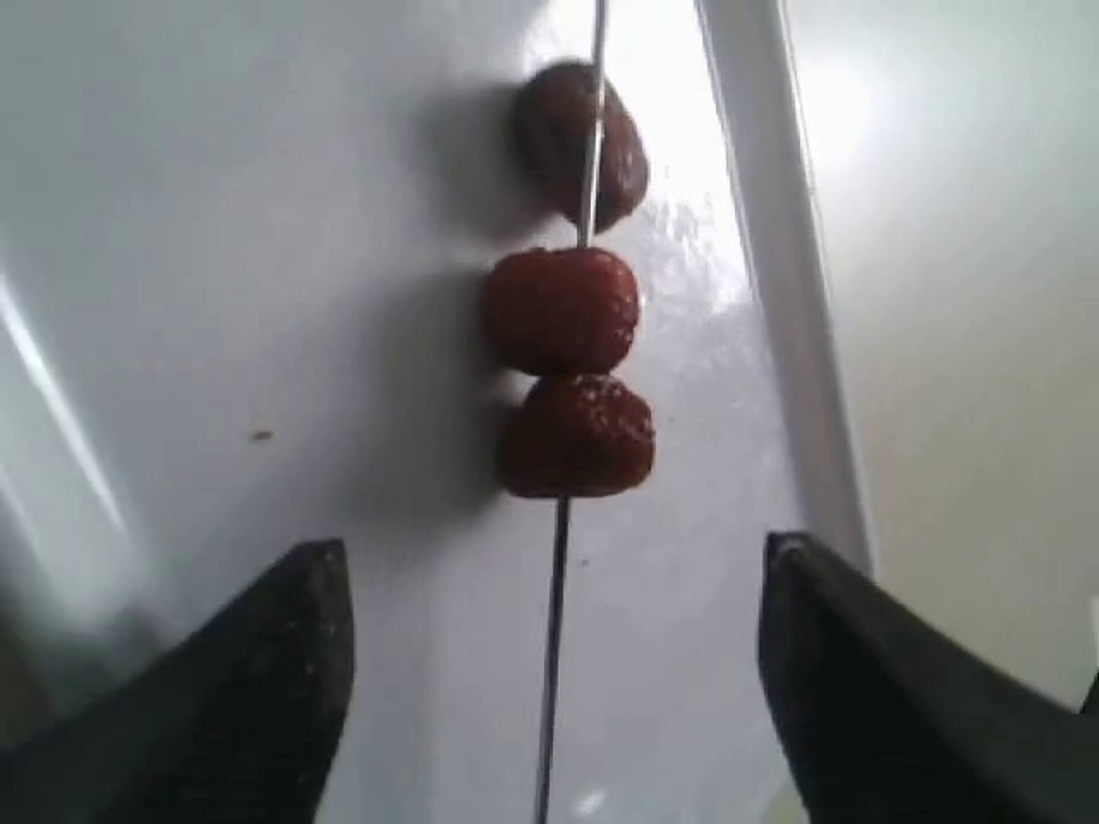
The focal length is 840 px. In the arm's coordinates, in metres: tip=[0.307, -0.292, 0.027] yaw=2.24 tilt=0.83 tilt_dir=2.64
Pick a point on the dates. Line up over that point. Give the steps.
Dates: at (564, 308)
Going straight down, the gripper lands at: (385, 541)
Gap right in the image: about 0.022 m
Gap up in the image: about 0.041 m
Image right, in the arm's axes = (cos(yaw), sin(yaw)) = (cos(2.24), sin(2.24)) = (-0.620, 0.784)
Image up, in the arm's axes = (-sin(yaw), cos(yaw)) = (-0.784, -0.620)
Move = gap right * image right + gap up * image up = 0.022 * (-0.620, 0.784) + 0.041 * (-0.784, -0.620) = (-0.046, -0.008) m
Goal = tip + move = (0.307, -0.292) + (-0.046, -0.008) = (0.261, -0.300) m
Distance to move = sqrt((-0.046)^2 + (-0.008)^2) = 0.047 m
Lined up before the move (within 0.02 m)? 0.047 >= 0.02, so no
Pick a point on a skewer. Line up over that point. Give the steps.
Skewer: at (553, 687)
Going straight down, the gripper lands at: (385, 541)
Gap right in the image: about 0.039 m
Gap up in the image: about -0.039 m
Image right, in the arm's axes = (cos(yaw), sin(yaw)) = (cos(2.24), sin(2.24)) = (-0.620, 0.784)
Image up, in the arm's axes = (-sin(yaw), cos(yaw)) = (-0.784, -0.620)
Move = gap right * image right + gap up * image up = 0.039 * (-0.620, 0.784) + (-0.039) * (-0.784, -0.620) = (0.006, 0.055) m
Goal = tip + move = (0.307, -0.292) + (0.006, 0.055) = (0.313, -0.237) m
Distance to move = sqrt(0.006^2 + 0.055^2) = 0.055 m
Lined up before the move (within 0.02 m)? 0.055 >= 0.02, so no
